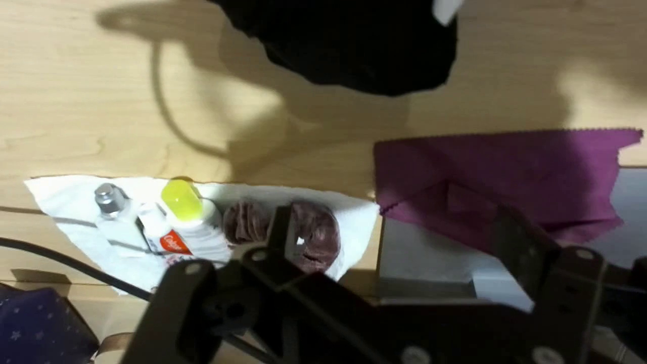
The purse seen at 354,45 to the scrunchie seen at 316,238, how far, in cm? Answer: ~14.9 centimetres
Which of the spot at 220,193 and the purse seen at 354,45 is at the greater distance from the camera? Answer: The spot at 220,193
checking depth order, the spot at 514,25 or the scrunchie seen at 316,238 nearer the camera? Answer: The spot at 514,25
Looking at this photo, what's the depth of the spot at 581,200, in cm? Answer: ~26.0 centimetres
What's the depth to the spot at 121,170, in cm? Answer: ~27.6 centimetres
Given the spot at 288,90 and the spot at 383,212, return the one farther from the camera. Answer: The spot at 383,212
